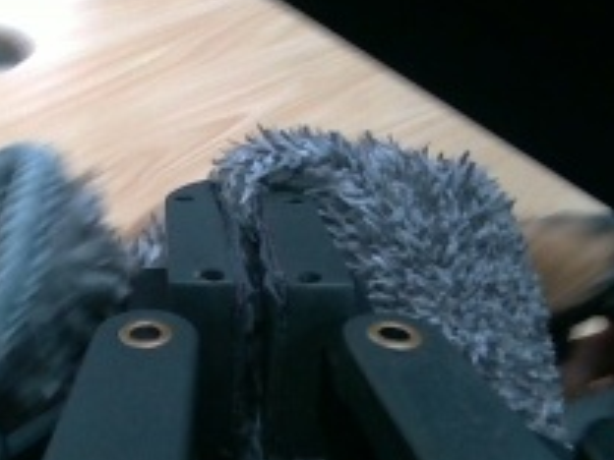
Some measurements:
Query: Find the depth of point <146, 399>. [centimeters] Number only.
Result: 6.4
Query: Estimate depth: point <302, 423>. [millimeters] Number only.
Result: 91
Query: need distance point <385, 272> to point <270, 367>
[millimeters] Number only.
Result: 37
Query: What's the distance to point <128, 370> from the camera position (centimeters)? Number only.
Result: 6.8
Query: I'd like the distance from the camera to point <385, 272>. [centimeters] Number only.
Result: 11.9
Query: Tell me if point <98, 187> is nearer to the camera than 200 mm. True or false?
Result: false
